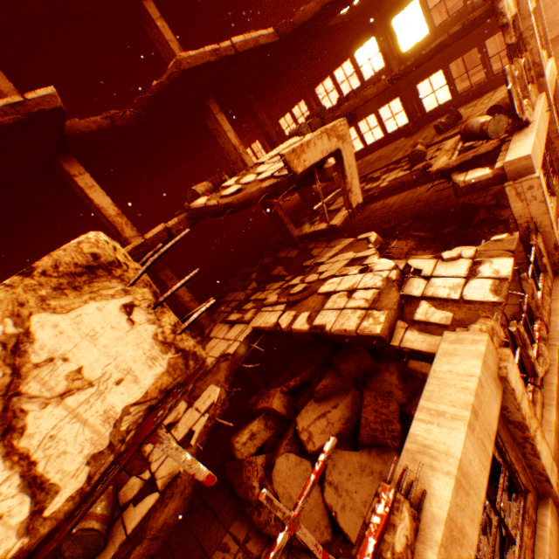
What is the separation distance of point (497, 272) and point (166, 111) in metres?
9.46

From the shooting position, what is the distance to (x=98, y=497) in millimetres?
988

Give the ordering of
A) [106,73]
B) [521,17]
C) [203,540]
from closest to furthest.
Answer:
1. [203,540]
2. [521,17]
3. [106,73]

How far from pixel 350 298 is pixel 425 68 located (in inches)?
559

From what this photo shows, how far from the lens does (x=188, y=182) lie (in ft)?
55.4

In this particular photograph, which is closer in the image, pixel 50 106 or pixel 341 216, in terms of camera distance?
pixel 50 106

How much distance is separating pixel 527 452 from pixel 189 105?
1143 cm

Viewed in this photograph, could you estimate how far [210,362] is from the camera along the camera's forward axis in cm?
655

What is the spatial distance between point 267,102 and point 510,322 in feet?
49.4

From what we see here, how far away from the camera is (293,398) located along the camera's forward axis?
7039mm

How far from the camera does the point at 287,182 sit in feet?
18.6

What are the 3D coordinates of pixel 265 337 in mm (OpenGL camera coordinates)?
(-601, -2578, -12406)

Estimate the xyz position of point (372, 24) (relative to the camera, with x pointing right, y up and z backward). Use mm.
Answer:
(4410, 12070, -13250)

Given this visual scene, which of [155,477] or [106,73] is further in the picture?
[106,73]

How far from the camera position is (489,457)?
8.80 feet

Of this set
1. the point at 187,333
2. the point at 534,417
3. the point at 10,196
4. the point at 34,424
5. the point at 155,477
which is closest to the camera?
the point at 34,424

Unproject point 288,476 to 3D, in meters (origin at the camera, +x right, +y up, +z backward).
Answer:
(0.18, -3.91, -5.55)

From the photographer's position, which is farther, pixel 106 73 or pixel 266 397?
pixel 106 73

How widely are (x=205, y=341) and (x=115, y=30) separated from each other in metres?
10.1

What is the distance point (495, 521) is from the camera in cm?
315

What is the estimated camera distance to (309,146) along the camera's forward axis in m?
4.92

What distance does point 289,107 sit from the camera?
60.5 ft

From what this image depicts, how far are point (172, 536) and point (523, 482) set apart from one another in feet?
25.0
